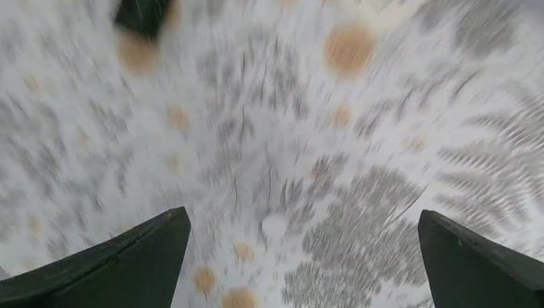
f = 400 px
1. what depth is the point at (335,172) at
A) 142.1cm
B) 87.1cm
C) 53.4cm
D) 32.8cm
D) 32.8cm
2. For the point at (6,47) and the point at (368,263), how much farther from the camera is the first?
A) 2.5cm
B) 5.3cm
B) 5.3cm
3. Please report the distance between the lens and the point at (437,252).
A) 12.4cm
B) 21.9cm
A) 12.4cm
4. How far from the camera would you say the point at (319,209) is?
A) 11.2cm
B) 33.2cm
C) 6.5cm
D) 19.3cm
B) 33.2cm
